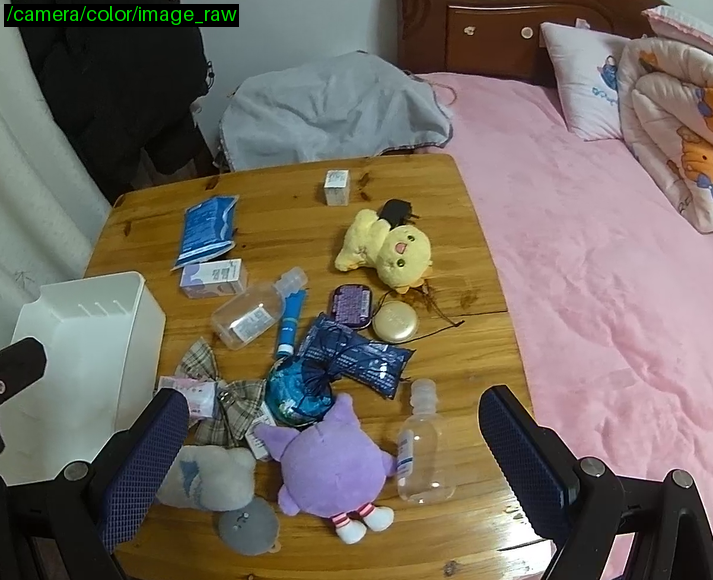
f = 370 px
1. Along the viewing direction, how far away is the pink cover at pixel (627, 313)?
0.522 meters
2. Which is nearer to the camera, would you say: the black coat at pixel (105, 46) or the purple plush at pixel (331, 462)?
the purple plush
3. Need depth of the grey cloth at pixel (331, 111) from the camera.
0.754 meters
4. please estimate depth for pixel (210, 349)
0.413 meters
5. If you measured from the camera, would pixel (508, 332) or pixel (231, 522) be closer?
pixel (231, 522)
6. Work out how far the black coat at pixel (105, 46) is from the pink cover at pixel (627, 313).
1.048 meters
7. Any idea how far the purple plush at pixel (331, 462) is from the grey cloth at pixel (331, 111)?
0.724 meters
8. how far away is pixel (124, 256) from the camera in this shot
0.501 meters
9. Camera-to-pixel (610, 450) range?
0.424 meters
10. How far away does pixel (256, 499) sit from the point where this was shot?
0.312 meters
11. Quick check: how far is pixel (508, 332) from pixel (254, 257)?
0.347 meters
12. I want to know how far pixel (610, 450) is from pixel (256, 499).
0.516 meters
